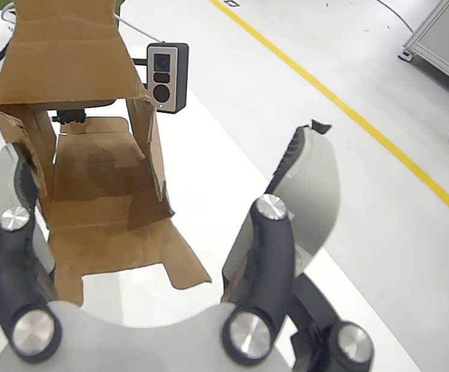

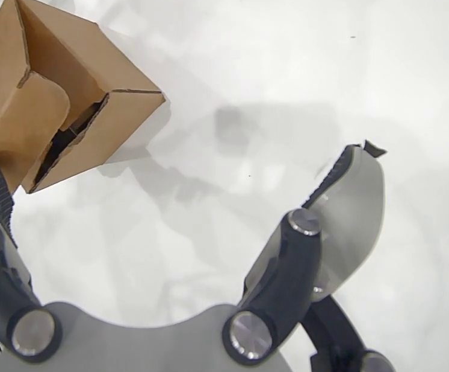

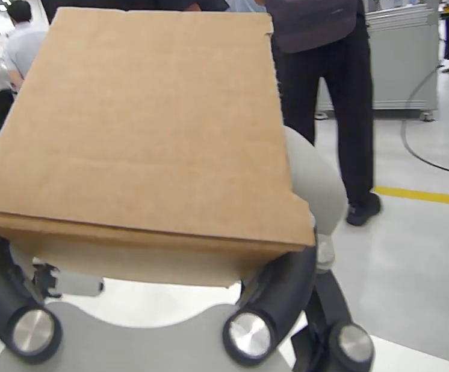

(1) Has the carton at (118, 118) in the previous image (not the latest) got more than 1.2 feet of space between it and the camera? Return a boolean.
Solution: False
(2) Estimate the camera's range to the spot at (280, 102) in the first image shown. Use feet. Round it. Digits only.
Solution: 6
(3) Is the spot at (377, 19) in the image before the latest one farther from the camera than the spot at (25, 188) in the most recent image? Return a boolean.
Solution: True
